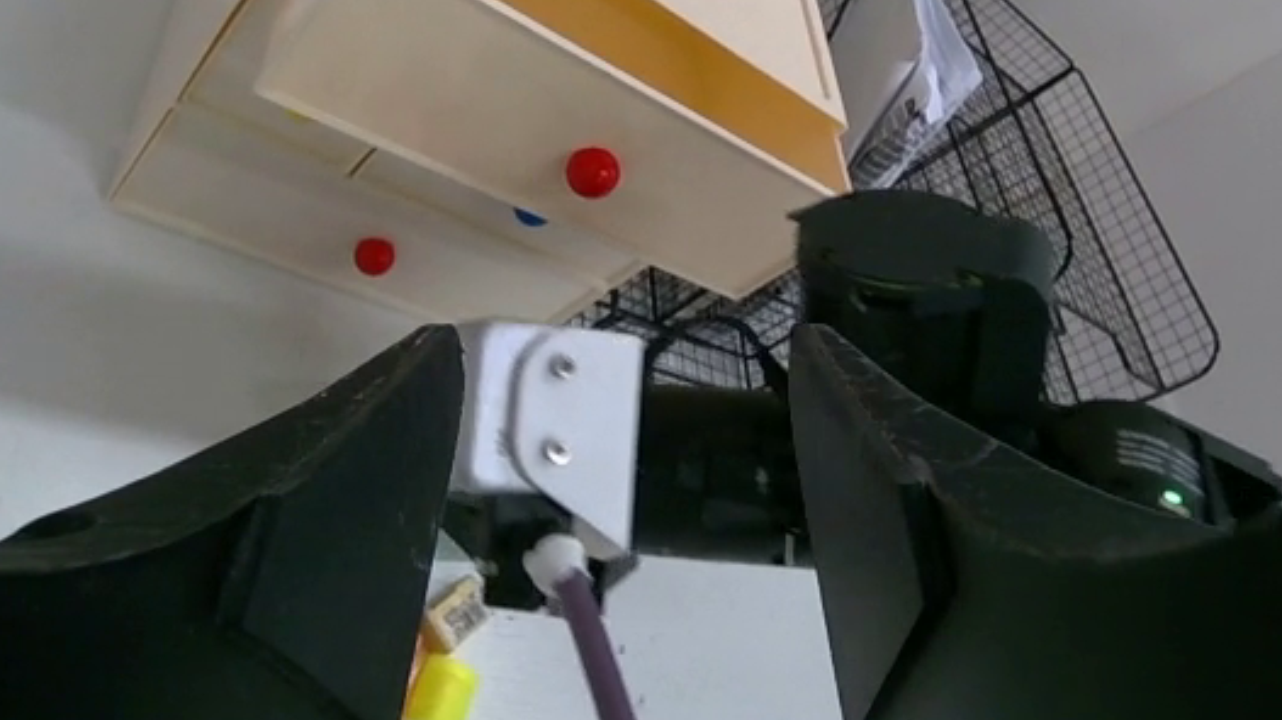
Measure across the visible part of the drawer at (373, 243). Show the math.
Physical span ≈ 21.9 cm
Edges: (145, 152), (561, 318)
Span in the image = √((561 - 145)² + (318 - 152)²) = 448 px
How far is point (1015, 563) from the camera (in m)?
0.058
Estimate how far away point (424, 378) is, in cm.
12.8
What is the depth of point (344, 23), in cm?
27.9
